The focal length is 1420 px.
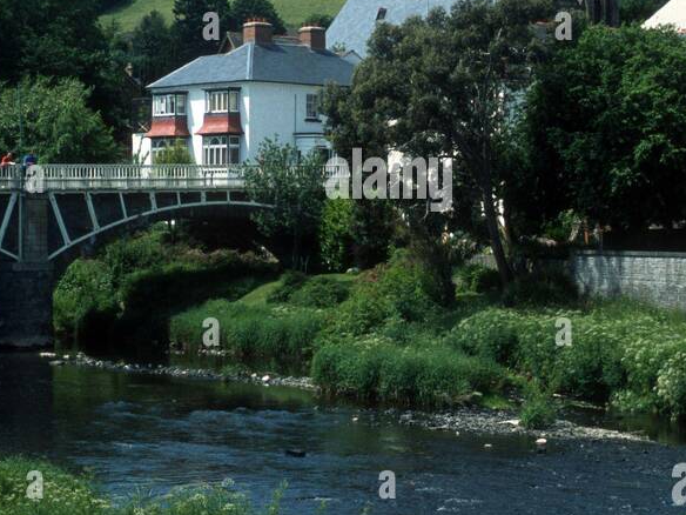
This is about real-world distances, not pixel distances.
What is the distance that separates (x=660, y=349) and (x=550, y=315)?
7895 mm

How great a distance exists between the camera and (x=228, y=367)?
54181mm

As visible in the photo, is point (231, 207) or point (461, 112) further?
point (231, 207)

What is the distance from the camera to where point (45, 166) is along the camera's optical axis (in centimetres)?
6174

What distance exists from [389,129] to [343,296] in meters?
8.49

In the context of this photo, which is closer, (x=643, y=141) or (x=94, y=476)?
(x=94, y=476)

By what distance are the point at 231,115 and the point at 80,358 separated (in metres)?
22.3

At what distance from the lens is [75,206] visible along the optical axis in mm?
62036

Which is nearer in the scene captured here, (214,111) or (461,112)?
(461,112)

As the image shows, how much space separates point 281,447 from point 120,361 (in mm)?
21268

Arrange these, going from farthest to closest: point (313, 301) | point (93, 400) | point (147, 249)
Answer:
point (147, 249) → point (313, 301) → point (93, 400)

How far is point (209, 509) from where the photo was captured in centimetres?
2254

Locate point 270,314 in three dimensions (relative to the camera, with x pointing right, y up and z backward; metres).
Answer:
(-2.85, -2.25, -56.23)

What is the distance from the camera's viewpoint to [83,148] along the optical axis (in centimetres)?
7402

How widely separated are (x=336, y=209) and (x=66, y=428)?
933 inches

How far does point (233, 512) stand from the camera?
22385 mm

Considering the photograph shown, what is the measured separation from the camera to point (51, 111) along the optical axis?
73.2 m

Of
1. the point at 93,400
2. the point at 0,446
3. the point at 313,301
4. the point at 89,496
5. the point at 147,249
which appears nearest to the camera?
the point at 89,496

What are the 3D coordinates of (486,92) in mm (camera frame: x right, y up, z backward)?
(5279, 6055, -51828)

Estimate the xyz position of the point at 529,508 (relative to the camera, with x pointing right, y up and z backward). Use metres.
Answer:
(3.80, -5.12, -28.93)

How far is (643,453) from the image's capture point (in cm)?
3511

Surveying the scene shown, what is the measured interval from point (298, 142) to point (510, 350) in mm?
33037

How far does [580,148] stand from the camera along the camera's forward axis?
5377 cm
